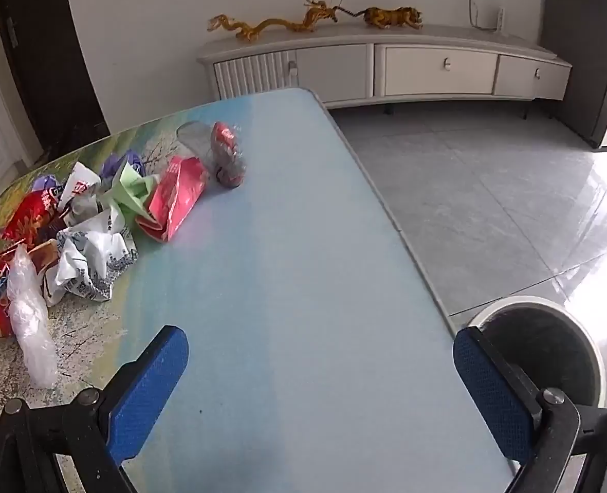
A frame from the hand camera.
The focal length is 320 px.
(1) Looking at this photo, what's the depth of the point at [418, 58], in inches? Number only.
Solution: 36.2
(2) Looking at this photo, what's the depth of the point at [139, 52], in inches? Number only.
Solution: 37.8
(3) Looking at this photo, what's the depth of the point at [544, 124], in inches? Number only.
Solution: 47.3
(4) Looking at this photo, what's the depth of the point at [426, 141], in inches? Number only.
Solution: 43.3
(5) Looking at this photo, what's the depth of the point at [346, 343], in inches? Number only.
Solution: 7.7
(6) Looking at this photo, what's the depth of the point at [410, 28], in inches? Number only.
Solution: 37.0
